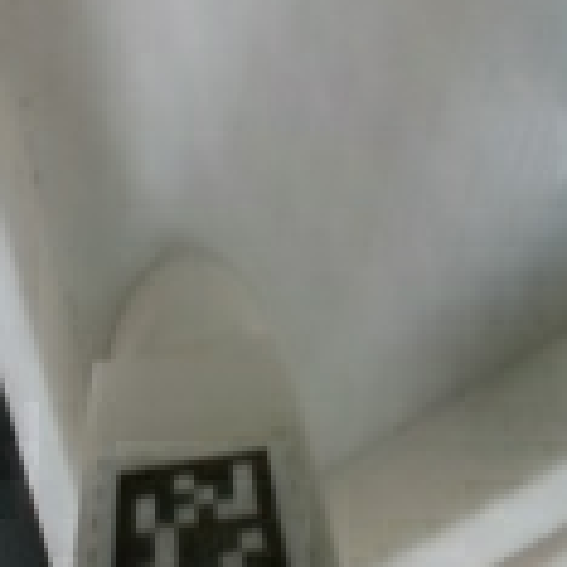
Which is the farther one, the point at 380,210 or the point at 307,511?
the point at 380,210

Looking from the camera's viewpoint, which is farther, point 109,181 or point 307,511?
point 109,181

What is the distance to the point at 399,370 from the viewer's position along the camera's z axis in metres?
0.158

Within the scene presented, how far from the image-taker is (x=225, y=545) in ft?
0.298

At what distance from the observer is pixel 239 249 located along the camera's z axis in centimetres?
14.9

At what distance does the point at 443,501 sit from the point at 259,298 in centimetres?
4.1

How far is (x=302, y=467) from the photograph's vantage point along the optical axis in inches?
3.96

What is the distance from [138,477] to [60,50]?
0.057 m

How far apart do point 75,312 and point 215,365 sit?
4.0cm

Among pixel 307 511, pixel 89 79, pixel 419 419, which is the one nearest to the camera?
pixel 307 511

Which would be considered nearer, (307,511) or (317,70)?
(307,511)

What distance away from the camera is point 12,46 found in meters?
0.136

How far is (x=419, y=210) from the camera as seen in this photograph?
15.3 cm

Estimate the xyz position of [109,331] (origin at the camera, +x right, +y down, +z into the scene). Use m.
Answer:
(-0.034, 0.005, 0.148)

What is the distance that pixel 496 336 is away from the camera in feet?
0.524

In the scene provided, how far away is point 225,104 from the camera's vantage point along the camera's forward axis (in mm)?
143

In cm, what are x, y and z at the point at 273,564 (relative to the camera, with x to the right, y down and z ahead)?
(-0.1, 1.8, 8.8)

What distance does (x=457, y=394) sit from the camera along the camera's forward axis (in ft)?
0.527

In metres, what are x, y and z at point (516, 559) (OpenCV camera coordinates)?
(0.041, 0.028, 0.140)

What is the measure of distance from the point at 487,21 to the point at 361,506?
5.6 cm

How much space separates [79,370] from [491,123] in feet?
0.273

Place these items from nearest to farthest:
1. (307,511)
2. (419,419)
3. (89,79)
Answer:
(307,511) < (89,79) < (419,419)
